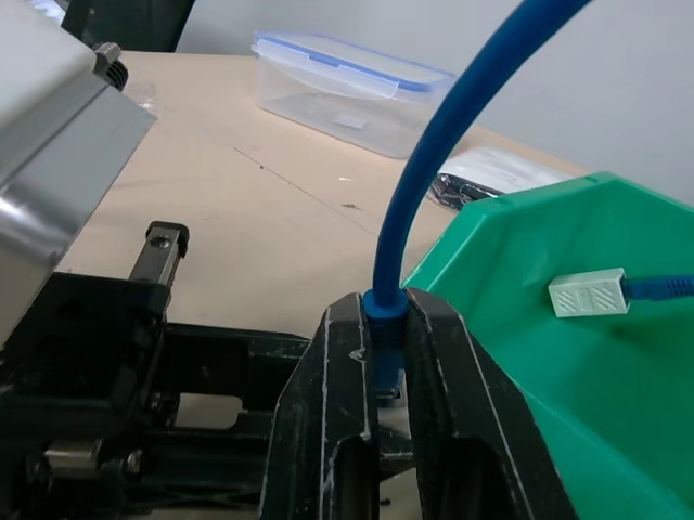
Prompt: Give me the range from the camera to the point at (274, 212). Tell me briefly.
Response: About 289 millimeters from the camera.

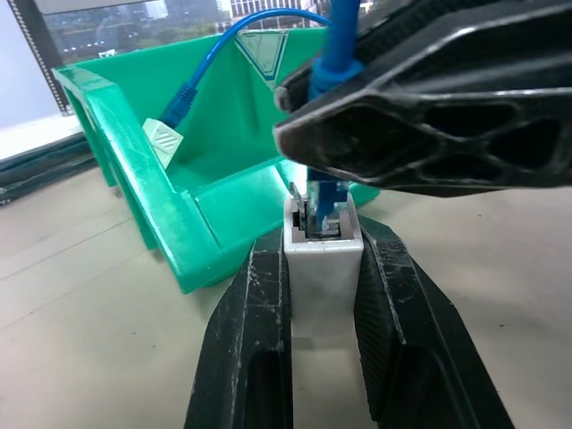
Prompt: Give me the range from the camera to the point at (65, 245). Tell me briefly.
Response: About 170 millimeters from the camera.

